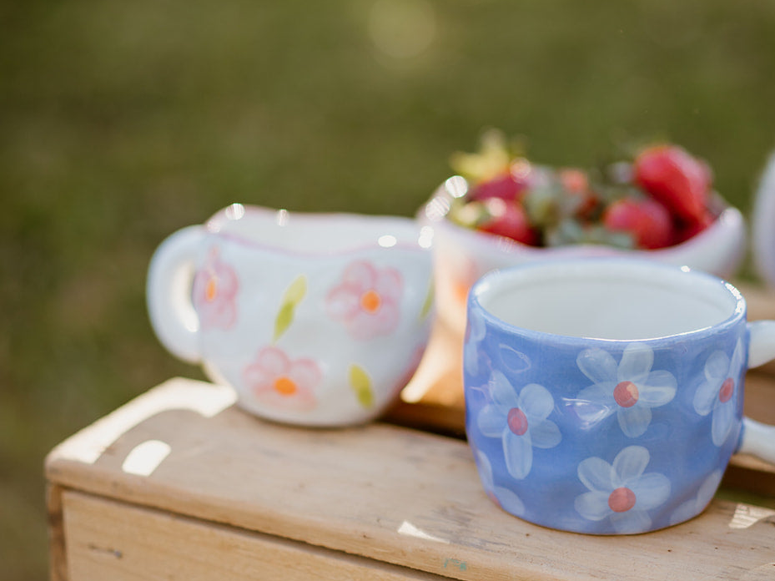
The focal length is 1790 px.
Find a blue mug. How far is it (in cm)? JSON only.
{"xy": [627, 390], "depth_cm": 53.3}
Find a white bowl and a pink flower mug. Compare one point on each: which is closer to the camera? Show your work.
White bowl: at (505, 251), depth ≈ 67.1 cm
Pink flower mug: at (296, 310), depth ≈ 60.4 cm
Compare the depths: 60.4 < 67.1
Answer: pink flower mug
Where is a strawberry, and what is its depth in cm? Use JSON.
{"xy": [674, 180], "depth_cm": 71.4}
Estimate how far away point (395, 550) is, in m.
0.56
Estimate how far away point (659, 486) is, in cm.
54.6
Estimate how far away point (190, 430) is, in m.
0.63
